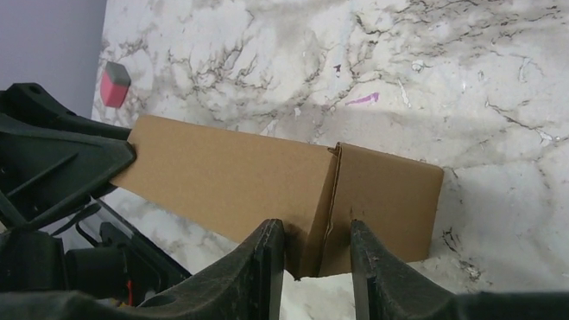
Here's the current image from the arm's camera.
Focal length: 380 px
Prompt: The small eraser-like scrap is the destination. Which way should the cardboard at (232, 179) be pushed: left or right?
Response: Left

Prompt: In the image, is the small eraser-like scrap down or up with respect to the cardboard at (232, 179)?
Response: Up

Prompt: If the gripper picked up the small eraser-like scrap, would it bring it closer to the camera or farther from the camera to place it at the cardboard at (232, 179)?
Response: Closer

